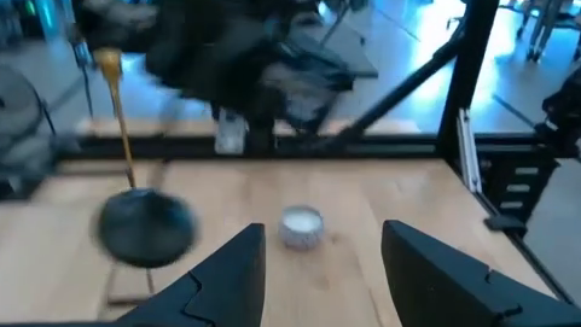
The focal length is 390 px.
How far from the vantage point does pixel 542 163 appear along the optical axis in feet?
2.603

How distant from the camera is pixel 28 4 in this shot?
14.248ft

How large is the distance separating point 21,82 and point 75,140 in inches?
75.27

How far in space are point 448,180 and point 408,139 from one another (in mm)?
132

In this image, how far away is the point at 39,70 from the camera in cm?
365.5

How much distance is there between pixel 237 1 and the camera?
0.826 ft

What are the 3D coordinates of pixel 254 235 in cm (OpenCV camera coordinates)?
(-0.9, 1.7, 9.4)

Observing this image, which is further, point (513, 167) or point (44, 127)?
point (44, 127)

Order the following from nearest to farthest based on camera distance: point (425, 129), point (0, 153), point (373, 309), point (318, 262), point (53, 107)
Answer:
1. point (373, 309)
2. point (318, 262)
3. point (425, 129)
4. point (0, 153)
5. point (53, 107)

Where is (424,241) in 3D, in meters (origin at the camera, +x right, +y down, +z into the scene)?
(0.031, 0.018, 0.090)

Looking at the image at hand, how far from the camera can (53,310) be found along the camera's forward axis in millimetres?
262

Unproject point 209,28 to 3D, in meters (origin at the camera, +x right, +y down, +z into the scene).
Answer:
(-0.049, -0.082, 0.236)

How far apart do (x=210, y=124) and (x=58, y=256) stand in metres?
0.540

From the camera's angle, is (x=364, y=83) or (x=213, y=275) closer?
(x=213, y=275)

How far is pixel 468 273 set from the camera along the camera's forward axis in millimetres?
73

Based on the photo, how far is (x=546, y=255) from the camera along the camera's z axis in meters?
1.841

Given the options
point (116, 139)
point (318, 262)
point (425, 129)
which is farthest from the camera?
point (425, 129)

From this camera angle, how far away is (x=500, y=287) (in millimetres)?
67

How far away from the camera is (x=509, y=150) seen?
2.551ft

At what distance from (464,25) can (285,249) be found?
1.529 ft

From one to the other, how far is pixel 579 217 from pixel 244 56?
8.112 ft

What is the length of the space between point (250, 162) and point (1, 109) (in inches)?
85.72

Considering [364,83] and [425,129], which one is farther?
[364,83]
